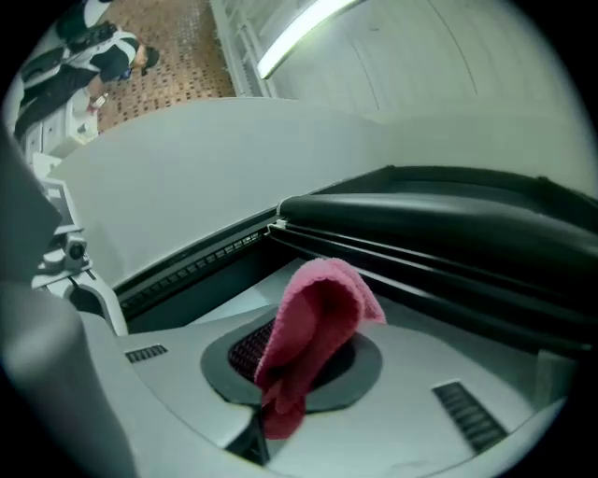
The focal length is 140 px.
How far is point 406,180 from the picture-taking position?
2.282 ft

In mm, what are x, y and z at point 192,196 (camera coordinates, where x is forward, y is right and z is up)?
(221, -193, 77)

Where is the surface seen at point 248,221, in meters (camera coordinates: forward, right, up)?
(0.268, -0.097, 0.032)

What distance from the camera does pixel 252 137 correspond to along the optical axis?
265mm

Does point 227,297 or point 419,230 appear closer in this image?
point 419,230

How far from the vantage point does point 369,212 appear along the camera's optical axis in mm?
131

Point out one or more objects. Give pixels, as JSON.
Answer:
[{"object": "top bar", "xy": [439, 219]}, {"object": "cloth", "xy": [314, 332]}]

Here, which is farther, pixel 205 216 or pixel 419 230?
pixel 205 216

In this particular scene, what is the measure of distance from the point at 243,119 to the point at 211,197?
184 mm

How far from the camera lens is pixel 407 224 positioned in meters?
0.102

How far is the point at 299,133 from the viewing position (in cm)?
33.6

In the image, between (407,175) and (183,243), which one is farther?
(407,175)

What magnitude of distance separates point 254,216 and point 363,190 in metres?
0.466

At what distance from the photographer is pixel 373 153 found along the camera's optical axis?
61.5cm

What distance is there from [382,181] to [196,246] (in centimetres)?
84.2

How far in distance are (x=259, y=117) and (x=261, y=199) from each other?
197 millimetres

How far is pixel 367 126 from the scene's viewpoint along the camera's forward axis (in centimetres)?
55.6

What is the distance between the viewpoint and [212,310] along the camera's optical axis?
19.4 centimetres
